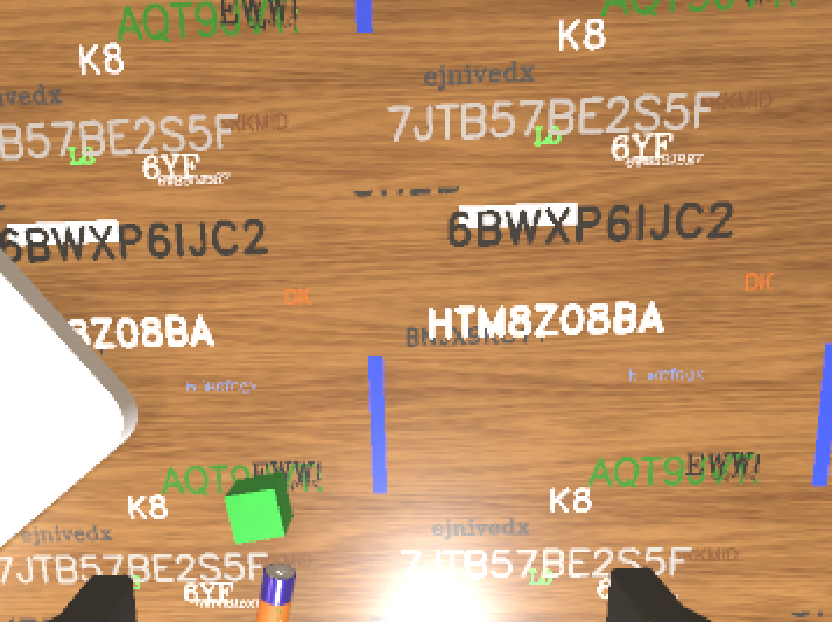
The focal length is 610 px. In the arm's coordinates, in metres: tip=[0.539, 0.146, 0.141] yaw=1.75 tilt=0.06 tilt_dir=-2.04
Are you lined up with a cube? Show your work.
Cube: at (259, 509)
Going straight down, the gripper lands at: (388, 393)
Offset right in the image ~ -0.067 m
Offset up in the image ~ -0.055 m
Image right, in the arm's axes = (cos(yaw), sin(yaw)) = (cos(1.75), sin(1.75)) = (-0.178, 0.984)
Image up, in the arm's axes = (-sin(yaw), cos(yaw)) = (-0.984, -0.178)
Move = offset right * image right + offset up * image up = -0.067 * (-0.178, 0.984) + (-0.055) * (-0.984, -0.178) = (0.066, -0.056) m
Goal = tip + move = (0.539, 0.146) + (0.066, -0.056) = (0.605, 0.090) m
Length of the move = sqrt(0.066**2 + (-0.056)**2) = 0.087 m
Lined up (within 0.02 m)? 0.087 >= 0.02, so no
